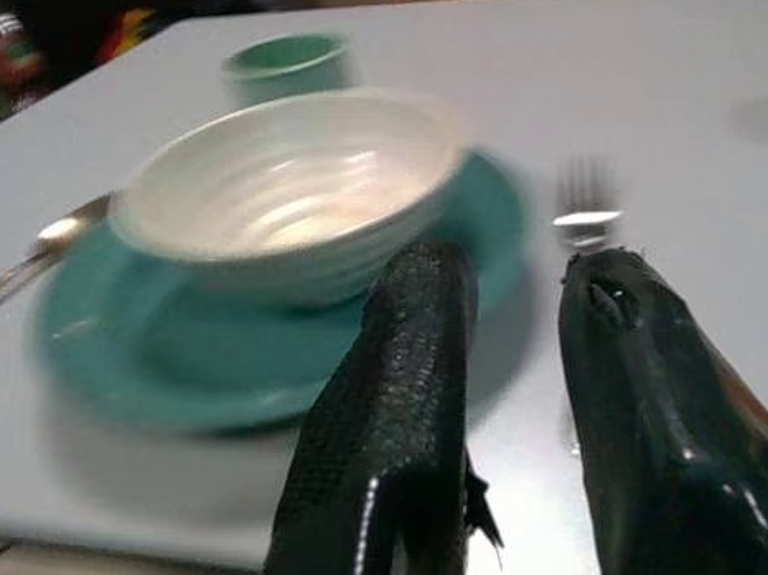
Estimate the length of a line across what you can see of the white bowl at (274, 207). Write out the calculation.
Physical size ≈ 14.5 cm
Edges: (124, 241), (459, 167)
Size in pixels = √((459 - 124)² + (241 - 167)²) = 343 px
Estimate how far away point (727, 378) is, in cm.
6.9
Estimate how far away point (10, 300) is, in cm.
37.1
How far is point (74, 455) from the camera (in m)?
0.275
